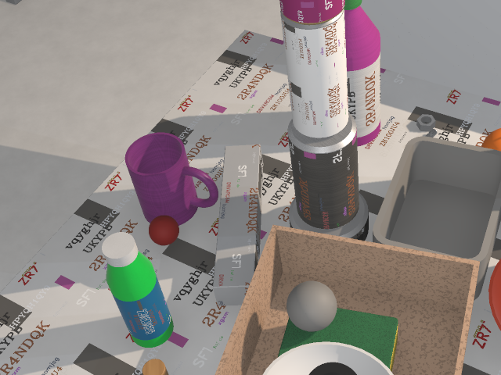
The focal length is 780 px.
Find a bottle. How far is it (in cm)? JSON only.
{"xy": [136, 291], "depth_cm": 71.5}
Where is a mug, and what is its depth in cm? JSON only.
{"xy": [167, 184], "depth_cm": 83.9}
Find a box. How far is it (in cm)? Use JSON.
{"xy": [238, 223], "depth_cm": 83.5}
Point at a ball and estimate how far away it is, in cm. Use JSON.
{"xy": [311, 306], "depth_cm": 69.6}
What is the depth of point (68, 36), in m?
2.253
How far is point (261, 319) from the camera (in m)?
0.773
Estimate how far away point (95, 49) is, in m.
2.195
